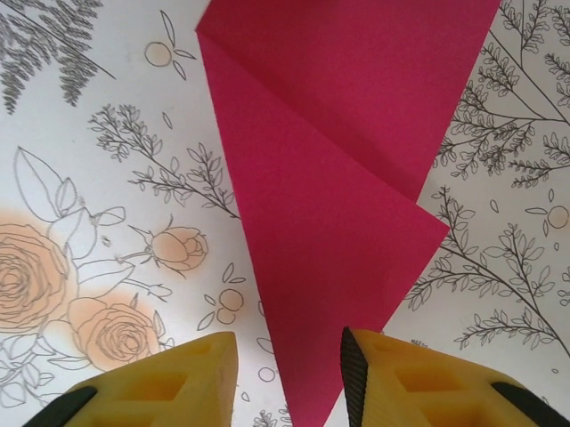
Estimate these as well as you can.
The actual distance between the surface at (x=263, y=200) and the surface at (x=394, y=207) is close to 4.8 cm.
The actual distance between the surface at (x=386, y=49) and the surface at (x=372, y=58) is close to 0.6 cm.
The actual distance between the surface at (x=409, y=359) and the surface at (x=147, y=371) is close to 5.3 cm.
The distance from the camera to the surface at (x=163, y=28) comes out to 11.3 cm.
